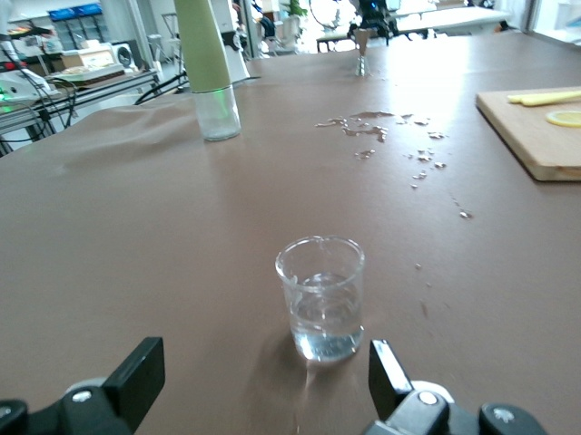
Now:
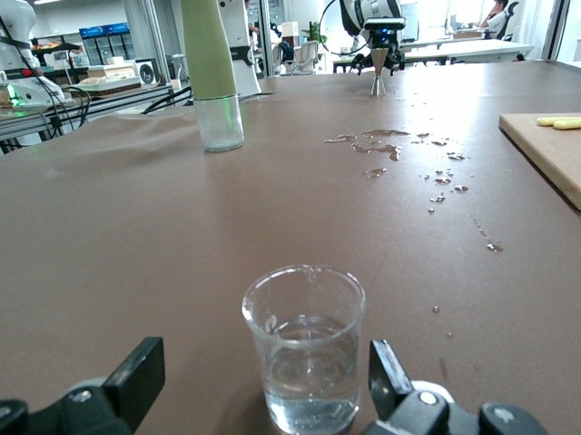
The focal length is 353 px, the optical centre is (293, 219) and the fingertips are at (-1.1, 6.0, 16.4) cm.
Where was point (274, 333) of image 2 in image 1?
[300, 283]
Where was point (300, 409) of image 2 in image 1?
[319, 339]
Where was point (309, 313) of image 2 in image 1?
[321, 272]
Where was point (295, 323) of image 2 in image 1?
[311, 280]
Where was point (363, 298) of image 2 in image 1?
[362, 258]
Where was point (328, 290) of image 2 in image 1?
[335, 254]
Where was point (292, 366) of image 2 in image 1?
[313, 308]
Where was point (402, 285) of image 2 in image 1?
[391, 250]
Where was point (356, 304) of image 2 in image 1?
[357, 262]
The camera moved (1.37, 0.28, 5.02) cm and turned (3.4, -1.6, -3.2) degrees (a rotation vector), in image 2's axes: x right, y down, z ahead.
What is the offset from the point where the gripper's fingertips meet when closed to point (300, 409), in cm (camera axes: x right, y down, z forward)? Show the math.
In image 1: (319, 339)
Lens distortion: small
With the camera's turn undone = (319, 339) rotated by (-3.4, 1.6, 3.2) degrees = (322, 365)
Disparity in y = 365 - 409 = -44 px
Pixels from centre = 365 - 219 = 146 px
Depth = (focal length * move down - pixels from centre * move ahead) / disparity = (353 * 0.28 - 146 * 5.02) / (-44) = (98.84 - 732.92) / (-44) = -634.08 / (-44) = 14.4 cm
Right of the camera = (x - centre x) * depth / focal length = (300 - 293) * 14.4 / 353 = 0.3 cm
Down from the camera = (y - centre y) * depth / focal length = (409 - 219) * 14.4 / 353 = 7.8 cm
Offset = (right, down, depth) - fingertips = (0.3, 7.8, 14.4) - (-1.1, 6.0, 16.4) = (1.4, 1.8, -2.0) cm
If I closed now, would that point be between the fingertips? maybe
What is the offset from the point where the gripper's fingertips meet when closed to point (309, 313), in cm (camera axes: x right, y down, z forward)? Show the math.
In image 1: (321, 272)
Lens distortion: small, but the shift is too small to rely on once the turn is undone
Estimated depth ≈ 20.1 cm
Right of the camera = (x - centre x) * depth / focal length = (309 - 293) * 20.1 / 353 = 0.9 cm
Down from the camera = (y - centre y) * depth / focal length = (313 - 219) * 20.1 / 353 = 5.4 cm
Offset = (right, down, depth) - fingertips = (0.9, 5.4, 20.1) - (-1.1, 6.0, 16.4) = (2.0, -0.6, 3.7) cm
If I closed now, would that point be between the fingertips? no
